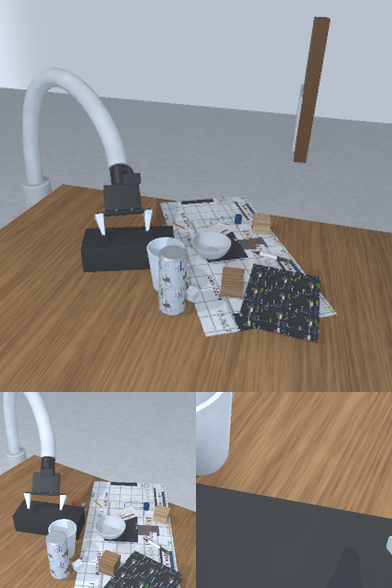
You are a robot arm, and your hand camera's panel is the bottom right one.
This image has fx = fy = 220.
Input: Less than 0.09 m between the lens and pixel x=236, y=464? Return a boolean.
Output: False
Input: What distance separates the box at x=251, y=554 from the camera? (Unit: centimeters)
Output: 12.1 cm.
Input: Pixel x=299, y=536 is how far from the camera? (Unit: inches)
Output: 5.1 in.
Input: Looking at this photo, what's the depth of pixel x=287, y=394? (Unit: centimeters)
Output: 24.8 cm.
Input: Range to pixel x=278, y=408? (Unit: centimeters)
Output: 23.9 cm.
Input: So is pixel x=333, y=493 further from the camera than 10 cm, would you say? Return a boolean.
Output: True
